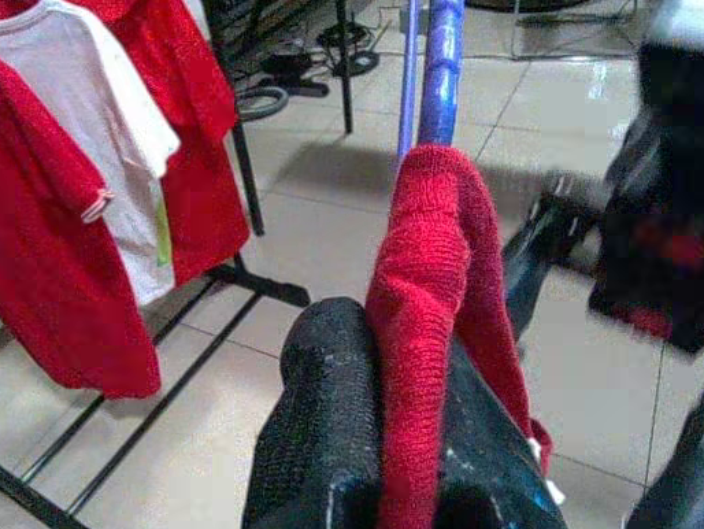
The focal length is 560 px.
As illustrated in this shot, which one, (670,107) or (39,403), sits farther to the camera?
(39,403)

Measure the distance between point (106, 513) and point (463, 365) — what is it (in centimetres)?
110.3

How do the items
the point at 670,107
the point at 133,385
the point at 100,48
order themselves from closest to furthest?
1. the point at 670,107
2. the point at 100,48
3. the point at 133,385

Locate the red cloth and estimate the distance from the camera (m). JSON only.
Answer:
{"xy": [425, 293], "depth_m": 0.070}

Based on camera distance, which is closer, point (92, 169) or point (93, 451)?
point (92, 169)

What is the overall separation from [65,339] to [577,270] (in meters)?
0.917

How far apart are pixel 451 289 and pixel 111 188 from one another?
0.893 meters

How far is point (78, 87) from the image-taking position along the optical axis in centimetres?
75.8

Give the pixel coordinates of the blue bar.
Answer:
(443, 45)

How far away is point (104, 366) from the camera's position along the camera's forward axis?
95.5cm

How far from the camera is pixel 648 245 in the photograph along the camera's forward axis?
6.46 inches

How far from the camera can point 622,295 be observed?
0.578 feet

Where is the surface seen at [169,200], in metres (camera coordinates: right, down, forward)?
(-0.334, -0.115, 1.010)

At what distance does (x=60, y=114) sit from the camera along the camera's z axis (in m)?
0.771

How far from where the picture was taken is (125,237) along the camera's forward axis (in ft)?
3.054

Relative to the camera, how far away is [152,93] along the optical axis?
88.5 cm

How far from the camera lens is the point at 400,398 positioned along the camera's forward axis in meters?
0.061

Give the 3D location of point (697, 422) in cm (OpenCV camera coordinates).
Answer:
(8.5, 3.9, 13.9)

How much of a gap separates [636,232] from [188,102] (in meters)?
0.875
